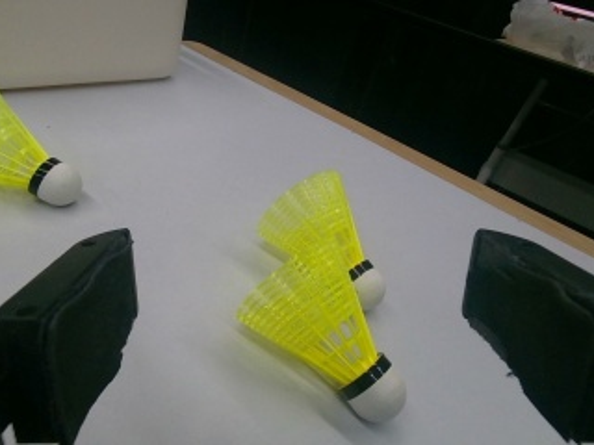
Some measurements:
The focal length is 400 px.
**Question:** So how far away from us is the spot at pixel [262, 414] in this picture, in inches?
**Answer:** 7.0 in.

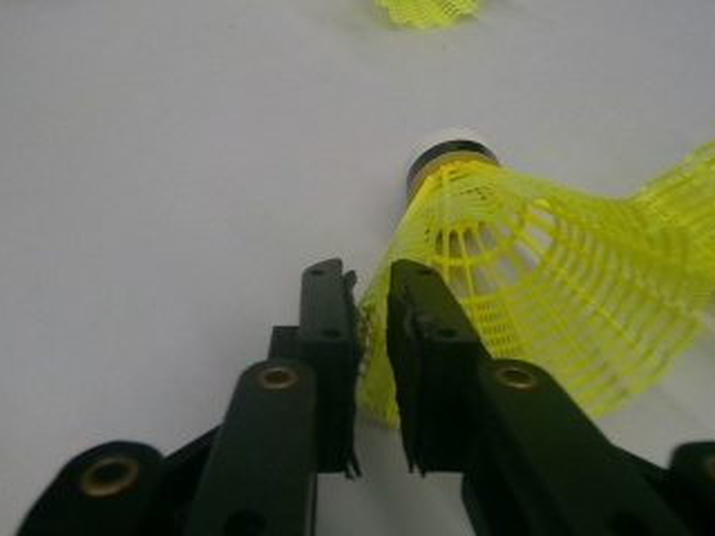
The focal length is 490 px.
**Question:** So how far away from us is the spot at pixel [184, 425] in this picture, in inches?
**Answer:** 4.4 in.

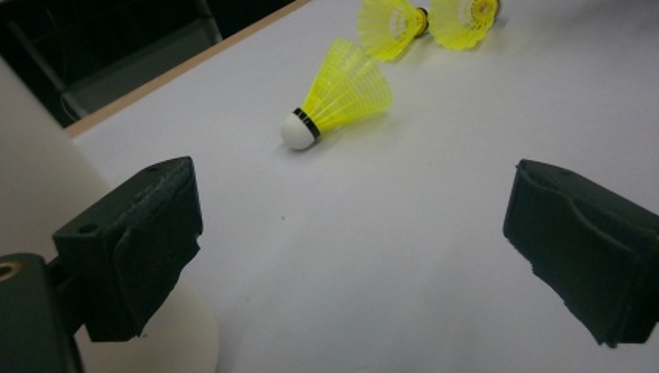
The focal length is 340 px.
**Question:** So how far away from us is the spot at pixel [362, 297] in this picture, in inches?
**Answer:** 6.3 in.

